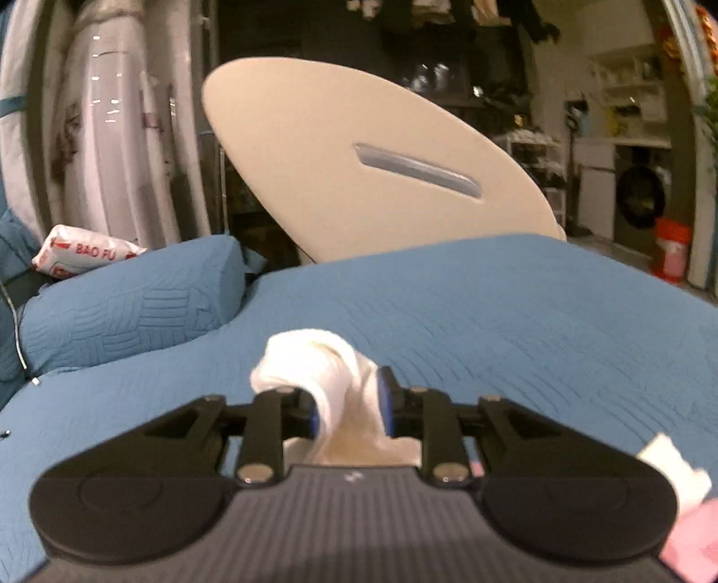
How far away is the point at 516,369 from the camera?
274 mm

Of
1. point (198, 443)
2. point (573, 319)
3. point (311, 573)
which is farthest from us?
point (573, 319)

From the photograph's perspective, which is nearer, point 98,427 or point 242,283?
point 98,427

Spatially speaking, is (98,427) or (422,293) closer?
(98,427)

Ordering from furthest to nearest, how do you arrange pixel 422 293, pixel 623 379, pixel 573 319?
1. pixel 422 293
2. pixel 573 319
3. pixel 623 379

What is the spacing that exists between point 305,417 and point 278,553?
56mm

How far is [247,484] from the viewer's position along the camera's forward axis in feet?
0.189

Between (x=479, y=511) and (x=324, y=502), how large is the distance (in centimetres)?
3.0

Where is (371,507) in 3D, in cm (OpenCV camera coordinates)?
(0.3, 3.9, 5.3)

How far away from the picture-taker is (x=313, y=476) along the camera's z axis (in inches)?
2.43

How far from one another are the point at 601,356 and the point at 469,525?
307 mm

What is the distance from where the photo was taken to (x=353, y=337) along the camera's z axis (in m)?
0.373

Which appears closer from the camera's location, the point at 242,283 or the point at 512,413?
the point at 512,413

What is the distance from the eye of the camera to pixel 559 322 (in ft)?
1.100

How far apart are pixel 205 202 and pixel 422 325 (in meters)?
1.530

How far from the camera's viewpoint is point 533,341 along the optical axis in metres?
0.311

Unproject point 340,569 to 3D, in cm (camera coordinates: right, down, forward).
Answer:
(-0.3, 4.2, 3.9)

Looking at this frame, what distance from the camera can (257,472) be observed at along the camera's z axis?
0.060 metres

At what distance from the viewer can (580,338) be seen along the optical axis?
0.296m

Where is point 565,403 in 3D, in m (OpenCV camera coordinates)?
(0.166, 0.084, 0.220)

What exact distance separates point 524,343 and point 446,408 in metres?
0.263

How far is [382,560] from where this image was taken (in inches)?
1.61

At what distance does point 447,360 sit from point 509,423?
23.4 centimetres
